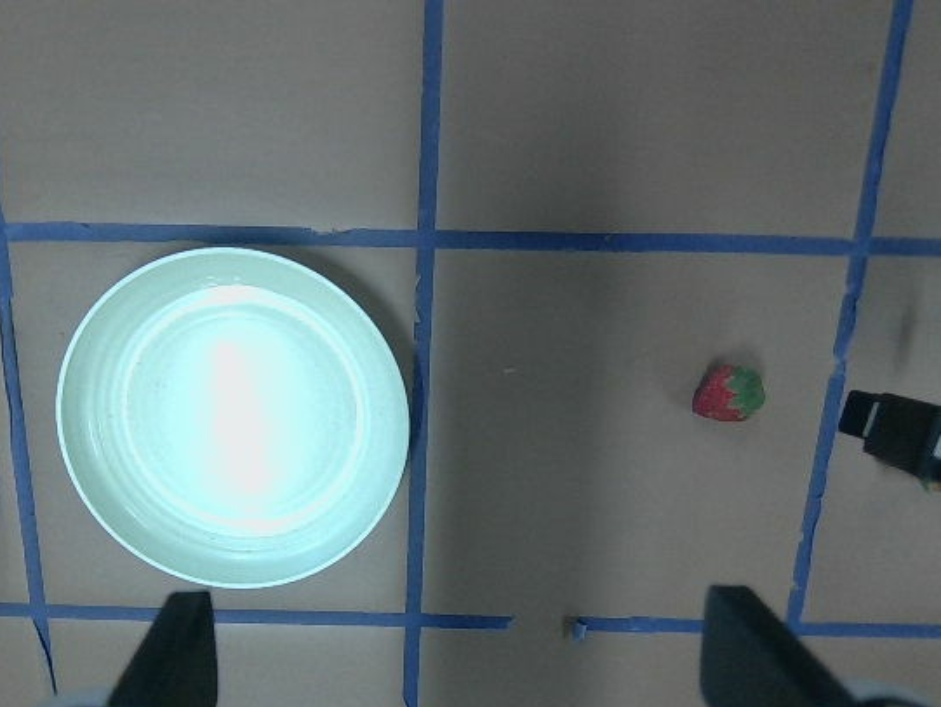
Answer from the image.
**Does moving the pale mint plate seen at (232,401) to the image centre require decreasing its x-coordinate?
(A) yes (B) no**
(B) no

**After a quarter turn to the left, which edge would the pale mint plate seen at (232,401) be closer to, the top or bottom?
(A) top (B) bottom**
(B) bottom

